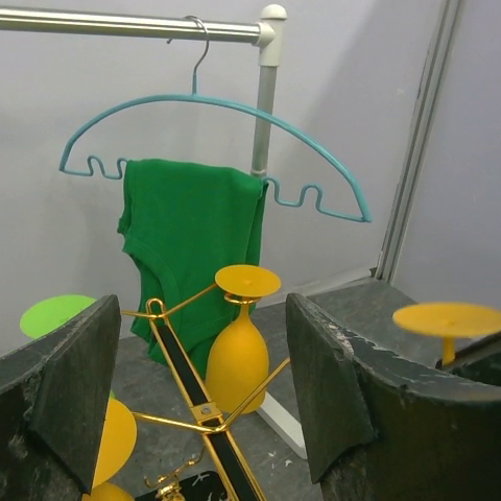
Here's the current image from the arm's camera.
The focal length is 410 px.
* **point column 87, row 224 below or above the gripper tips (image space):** Above
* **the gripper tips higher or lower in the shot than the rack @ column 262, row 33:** Lower
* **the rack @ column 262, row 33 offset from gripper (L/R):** Right by 66 mm
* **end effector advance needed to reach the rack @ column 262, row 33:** 392 mm
